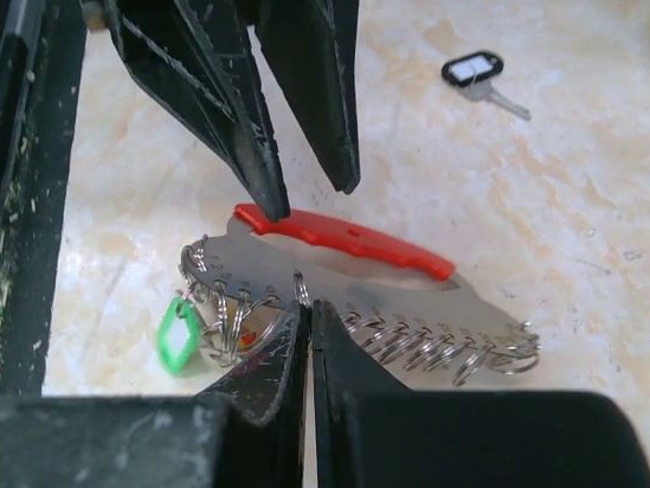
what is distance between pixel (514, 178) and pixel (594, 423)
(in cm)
about 26.7 centimetres

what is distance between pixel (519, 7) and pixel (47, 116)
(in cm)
about 34.1 centimetres

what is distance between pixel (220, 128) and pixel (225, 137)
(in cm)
about 0.4 centimetres

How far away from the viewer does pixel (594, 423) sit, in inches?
about 1.3 inches

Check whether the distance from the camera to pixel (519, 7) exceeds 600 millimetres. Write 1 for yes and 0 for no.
0

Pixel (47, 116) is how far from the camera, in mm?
about 295 millimetres

